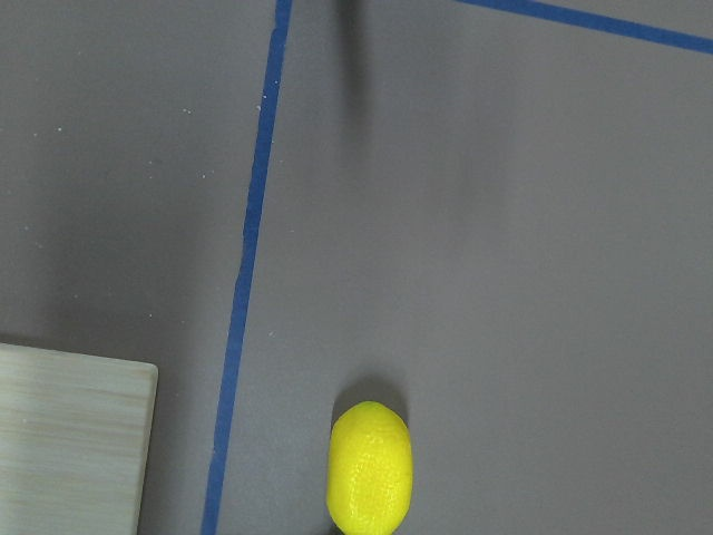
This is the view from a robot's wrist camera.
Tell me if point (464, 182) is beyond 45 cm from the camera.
No
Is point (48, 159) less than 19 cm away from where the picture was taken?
No
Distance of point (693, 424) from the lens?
36.2 cm
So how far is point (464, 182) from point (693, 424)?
23.7 cm
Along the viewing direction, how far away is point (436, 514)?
34.9 cm
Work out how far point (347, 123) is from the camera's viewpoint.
33.1 cm
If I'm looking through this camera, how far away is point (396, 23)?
33.0 cm
